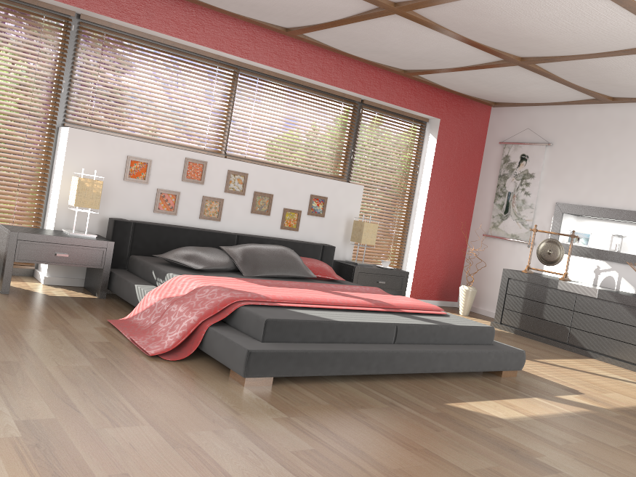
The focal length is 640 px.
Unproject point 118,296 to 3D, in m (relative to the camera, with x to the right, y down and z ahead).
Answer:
(-1.51, 0.44, 4.89)

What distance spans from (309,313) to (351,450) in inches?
49.0

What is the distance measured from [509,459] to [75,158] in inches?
147

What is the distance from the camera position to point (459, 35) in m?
4.81

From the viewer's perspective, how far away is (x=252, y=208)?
5.81m

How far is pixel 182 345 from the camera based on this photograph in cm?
353

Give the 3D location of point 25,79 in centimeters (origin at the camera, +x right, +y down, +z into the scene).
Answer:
(-221, -120, 486)

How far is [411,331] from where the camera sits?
3.94 meters

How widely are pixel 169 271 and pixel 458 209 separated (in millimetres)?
4073

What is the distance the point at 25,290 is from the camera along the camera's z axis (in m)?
4.54

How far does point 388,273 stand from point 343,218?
710 mm

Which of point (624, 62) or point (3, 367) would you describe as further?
point (624, 62)

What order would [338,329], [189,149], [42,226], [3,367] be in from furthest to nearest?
1. [189,149]
2. [42,226]
3. [338,329]
4. [3,367]

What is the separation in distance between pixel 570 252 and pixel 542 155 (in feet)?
4.06

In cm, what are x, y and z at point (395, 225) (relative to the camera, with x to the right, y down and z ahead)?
(87, -15, 723)

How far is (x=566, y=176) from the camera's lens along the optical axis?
22.0 ft

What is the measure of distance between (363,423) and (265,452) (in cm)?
65

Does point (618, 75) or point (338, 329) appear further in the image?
point (618, 75)

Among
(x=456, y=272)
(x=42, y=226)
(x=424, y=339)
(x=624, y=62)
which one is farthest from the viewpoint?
(x=456, y=272)

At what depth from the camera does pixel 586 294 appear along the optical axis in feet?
19.0

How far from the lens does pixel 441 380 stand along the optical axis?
3.93 meters

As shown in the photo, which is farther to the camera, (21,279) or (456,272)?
(456,272)

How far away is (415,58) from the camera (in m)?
5.54
